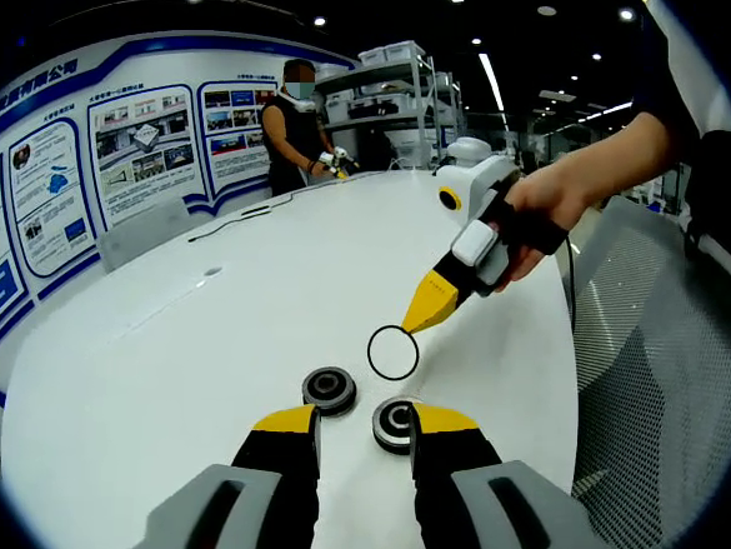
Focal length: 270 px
Which is farther away in this picture, the spot at <416, 209> or the spot at <145, 170>? Format: JSON Answer: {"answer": "spot at <145, 170>"}
Which is farther away in this picture, the spot at <299, 403> or the spot at <213, 208>? Format: JSON Answer: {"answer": "spot at <213, 208>"}
Which is farther away in this picture, the spot at <350, 79> or the spot at <229, 256>? Format: JSON Answer: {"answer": "spot at <350, 79>"}
Depth estimate for the spot at <159, 438>, please. [cm] Format: JSON Answer: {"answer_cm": 15}
Find the real distance, not the image one, between the spot at <299, 403> and the spot at <145, 170>. [cm] Format: JSON Answer: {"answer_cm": 218}
